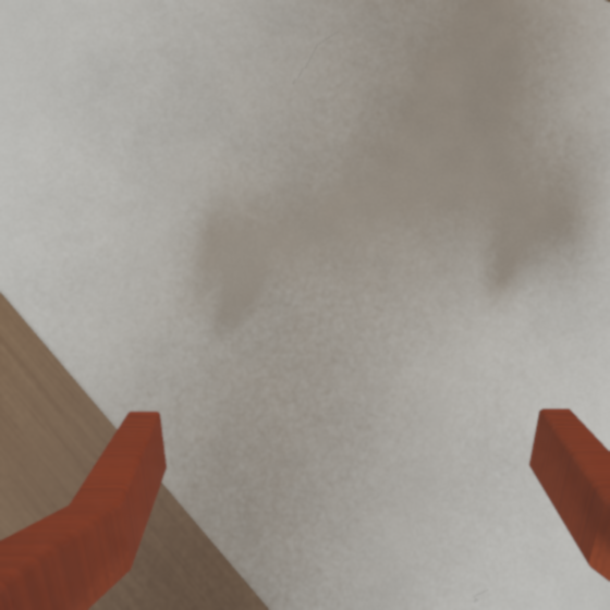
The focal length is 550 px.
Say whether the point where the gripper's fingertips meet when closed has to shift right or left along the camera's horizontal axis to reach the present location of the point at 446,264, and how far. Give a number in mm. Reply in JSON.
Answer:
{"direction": "right", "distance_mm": 36}

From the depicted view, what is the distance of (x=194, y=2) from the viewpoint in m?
0.19

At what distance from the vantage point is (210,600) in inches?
5.92

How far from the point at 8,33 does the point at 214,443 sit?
15.0 cm

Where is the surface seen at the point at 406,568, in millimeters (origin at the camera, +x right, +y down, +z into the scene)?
(29, 76, 157)

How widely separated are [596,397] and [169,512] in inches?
5.31

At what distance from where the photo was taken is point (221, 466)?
158mm

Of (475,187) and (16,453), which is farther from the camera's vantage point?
(475,187)

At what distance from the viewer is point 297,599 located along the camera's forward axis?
0.501 feet

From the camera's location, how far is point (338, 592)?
0.15m

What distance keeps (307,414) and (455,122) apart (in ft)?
0.36

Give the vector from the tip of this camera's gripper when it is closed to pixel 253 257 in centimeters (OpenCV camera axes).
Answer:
(-2.6, -4.4, 5.3)

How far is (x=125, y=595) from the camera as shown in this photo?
149mm

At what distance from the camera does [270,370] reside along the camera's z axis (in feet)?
0.54

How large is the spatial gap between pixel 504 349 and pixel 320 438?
0.07 meters

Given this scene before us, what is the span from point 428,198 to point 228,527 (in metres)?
0.12

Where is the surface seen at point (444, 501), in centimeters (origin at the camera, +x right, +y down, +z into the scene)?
(4.1, 5.8, 16.2)

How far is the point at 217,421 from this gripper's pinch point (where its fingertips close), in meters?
0.06

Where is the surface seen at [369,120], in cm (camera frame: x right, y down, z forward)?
(2.2, -6.3, 18.5)

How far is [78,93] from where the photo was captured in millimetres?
178

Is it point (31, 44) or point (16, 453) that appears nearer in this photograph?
point (16, 453)

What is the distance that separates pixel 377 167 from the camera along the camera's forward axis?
182 mm

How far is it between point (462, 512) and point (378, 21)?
0.17 metres
